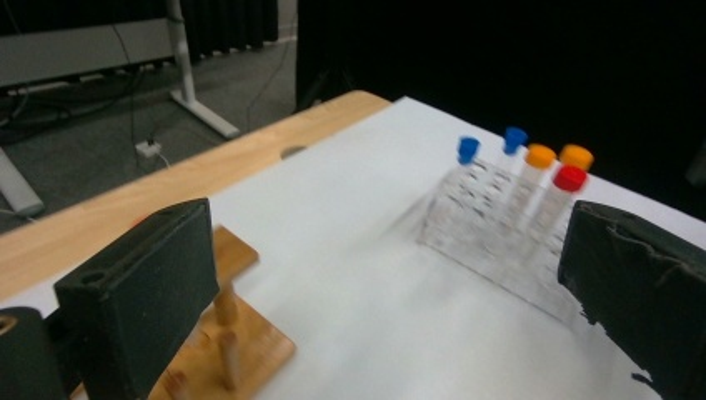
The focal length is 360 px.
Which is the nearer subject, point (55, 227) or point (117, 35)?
point (55, 227)

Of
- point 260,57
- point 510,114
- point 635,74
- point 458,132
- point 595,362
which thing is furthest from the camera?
point 260,57

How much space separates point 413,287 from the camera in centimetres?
31.6

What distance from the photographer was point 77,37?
126.1 centimetres

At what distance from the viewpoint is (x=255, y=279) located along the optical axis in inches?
11.82

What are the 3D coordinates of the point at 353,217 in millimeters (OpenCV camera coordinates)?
(2, 18, 376)

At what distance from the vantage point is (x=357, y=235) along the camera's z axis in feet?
1.165

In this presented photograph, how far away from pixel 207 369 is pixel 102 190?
1.252 meters

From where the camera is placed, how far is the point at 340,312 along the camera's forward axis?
28.7 cm

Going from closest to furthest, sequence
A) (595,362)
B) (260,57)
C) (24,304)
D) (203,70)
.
(24,304)
(595,362)
(203,70)
(260,57)

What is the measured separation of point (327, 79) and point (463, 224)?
1.337 meters

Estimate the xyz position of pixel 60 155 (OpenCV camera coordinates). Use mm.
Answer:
(-1072, -162, 1319)

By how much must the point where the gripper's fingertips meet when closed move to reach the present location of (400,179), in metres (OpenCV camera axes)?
(0.049, -0.032, 0.328)

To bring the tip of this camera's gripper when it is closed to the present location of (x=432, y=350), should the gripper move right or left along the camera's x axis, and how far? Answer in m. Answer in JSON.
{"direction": "right", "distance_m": 0.050}

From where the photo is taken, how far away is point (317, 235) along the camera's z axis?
0.348 m

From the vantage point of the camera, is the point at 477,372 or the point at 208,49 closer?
the point at 477,372

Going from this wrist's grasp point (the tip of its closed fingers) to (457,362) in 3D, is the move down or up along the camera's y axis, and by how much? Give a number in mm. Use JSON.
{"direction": "down", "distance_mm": 114}

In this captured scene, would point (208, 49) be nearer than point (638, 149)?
No

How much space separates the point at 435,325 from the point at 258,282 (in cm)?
14.8

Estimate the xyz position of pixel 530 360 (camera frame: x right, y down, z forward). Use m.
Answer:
(0.138, 0.124, 0.276)

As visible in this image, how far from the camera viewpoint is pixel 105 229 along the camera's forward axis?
0.343 m

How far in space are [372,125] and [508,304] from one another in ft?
1.033

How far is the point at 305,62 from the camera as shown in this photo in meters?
1.469

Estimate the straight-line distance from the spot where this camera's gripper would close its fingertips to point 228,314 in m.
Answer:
0.174

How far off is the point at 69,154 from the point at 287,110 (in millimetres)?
915

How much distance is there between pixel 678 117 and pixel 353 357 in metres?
0.856

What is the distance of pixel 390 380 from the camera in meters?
0.251
